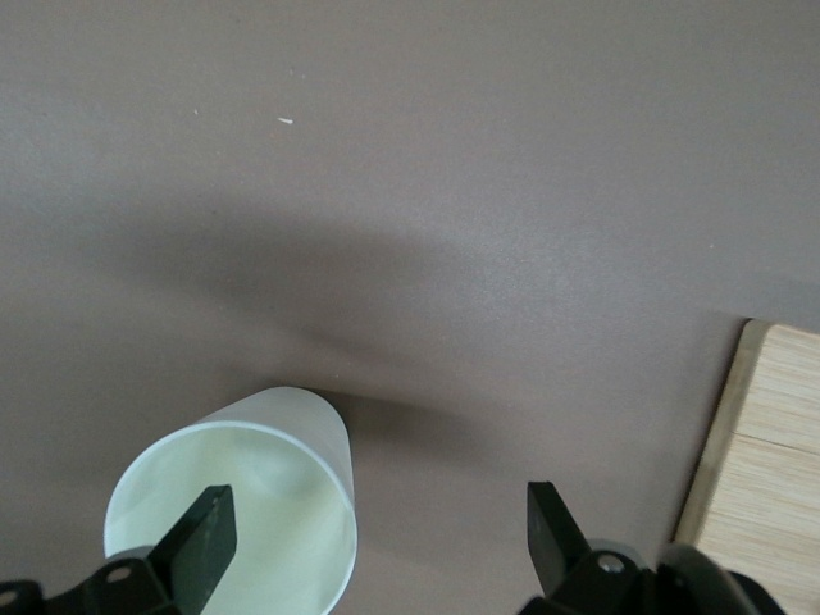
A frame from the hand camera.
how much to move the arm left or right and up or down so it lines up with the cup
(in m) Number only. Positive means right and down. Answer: (-0.032, 0.034)
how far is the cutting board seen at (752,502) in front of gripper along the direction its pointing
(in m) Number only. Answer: 0.050
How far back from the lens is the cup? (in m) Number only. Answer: 0.209
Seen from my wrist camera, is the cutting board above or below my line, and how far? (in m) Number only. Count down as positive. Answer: 0.033
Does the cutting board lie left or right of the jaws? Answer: right
